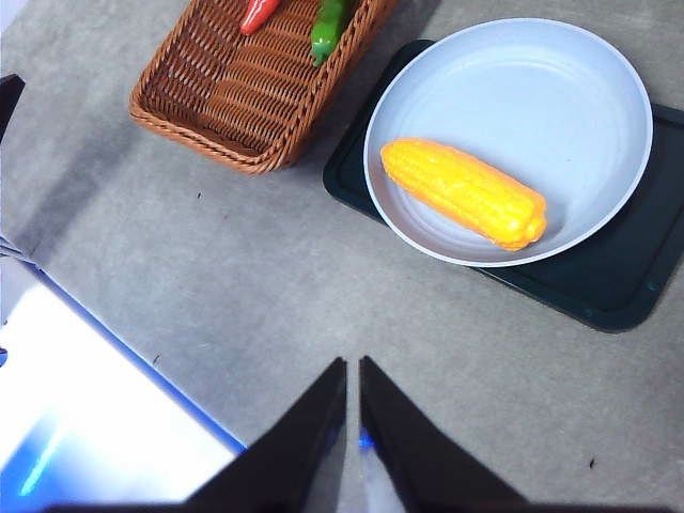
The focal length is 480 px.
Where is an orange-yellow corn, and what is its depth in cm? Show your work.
Position in the image: (463, 192)
Endpoints: (384, 145), (543, 232)
Size in pixels = sqrt((543 - 384)^2 + (232 - 145)^2) = 181 px
True size ≈ 13.2 cm
Depth = focal length * true size / size in pixels = 480 * 13.2 / 181 = 35.0 cm
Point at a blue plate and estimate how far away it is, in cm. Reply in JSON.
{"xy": [566, 87], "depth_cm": 36.6}
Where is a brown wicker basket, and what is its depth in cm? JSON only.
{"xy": [230, 113], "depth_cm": 47.3}
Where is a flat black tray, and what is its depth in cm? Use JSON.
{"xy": [621, 266], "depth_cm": 31.6}
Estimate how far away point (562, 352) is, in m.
0.316
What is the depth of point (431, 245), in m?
0.351
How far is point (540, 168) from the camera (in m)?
0.355
